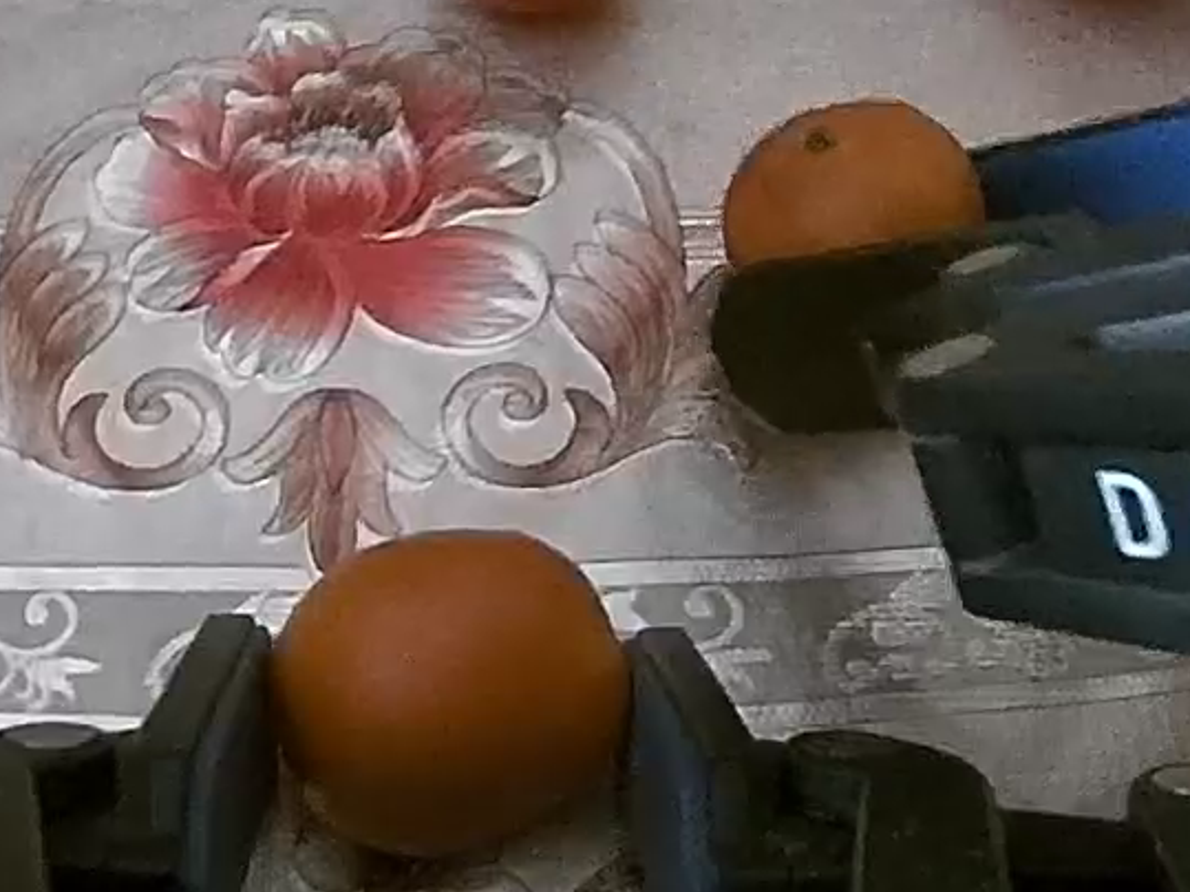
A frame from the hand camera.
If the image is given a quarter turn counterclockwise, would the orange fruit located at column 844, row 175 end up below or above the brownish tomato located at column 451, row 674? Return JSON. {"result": "above"}
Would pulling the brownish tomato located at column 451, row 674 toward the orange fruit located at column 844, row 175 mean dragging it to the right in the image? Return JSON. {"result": "yes"}
